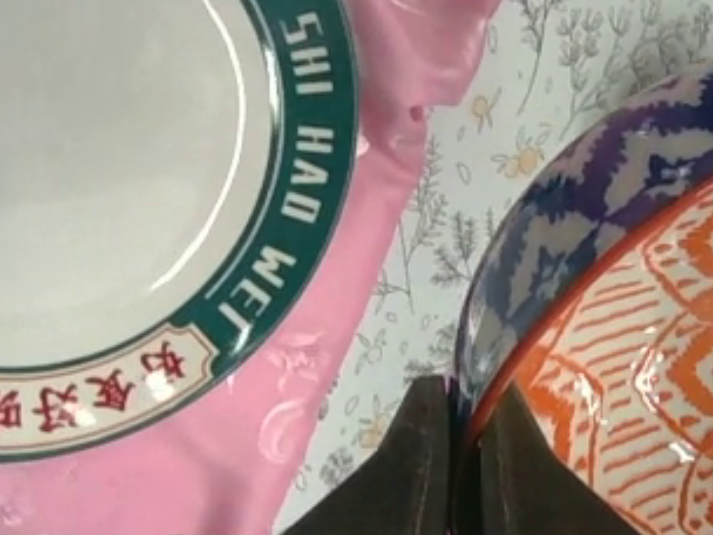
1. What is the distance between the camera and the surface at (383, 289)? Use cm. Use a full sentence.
The estimated depth of the surface at (383, 289) from the camera is 40 cm.
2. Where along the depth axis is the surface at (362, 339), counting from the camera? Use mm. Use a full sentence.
The surface at (362, 339) is at a depth of 399 mm.
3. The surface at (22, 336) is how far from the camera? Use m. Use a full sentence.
The surface at (22, 336) sits 0.30 m from the camera.
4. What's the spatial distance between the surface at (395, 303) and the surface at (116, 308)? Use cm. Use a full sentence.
The vector from the surface at (395, 303) to the surface at (116, 308) has a length of 13 cm.
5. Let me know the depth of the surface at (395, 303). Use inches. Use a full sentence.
The surface at (395, 303) is at a depth of 16 in.
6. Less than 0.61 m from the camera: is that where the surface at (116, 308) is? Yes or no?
Yes
